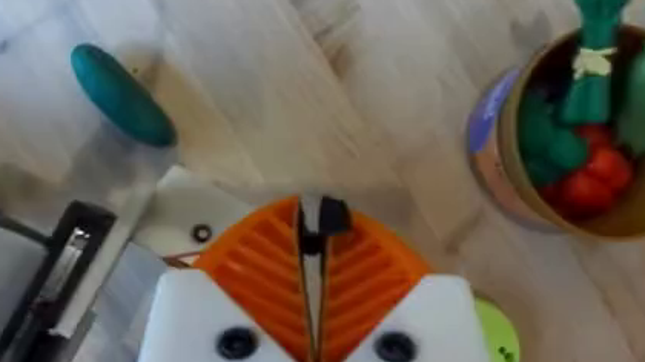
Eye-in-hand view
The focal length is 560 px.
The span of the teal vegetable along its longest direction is 9.4 centimetres.
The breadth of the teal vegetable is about 3.5 centimetres.
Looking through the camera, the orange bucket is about 40.5 centimetres away.
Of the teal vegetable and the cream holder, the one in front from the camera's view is the cream holder.
